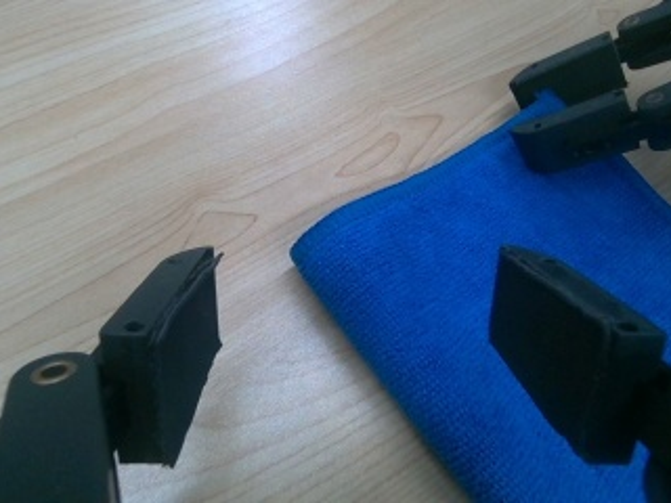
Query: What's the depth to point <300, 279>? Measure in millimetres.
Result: approx. 159 mm
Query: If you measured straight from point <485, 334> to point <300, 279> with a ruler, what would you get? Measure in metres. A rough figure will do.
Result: approx. 0.06 m
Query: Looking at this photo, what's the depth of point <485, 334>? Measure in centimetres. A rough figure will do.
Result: approx. 14 cm
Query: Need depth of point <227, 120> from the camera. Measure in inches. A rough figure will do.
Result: approx. 7 in
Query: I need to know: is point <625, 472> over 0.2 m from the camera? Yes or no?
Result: no
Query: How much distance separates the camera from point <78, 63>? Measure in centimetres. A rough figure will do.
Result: approx. 19 cm
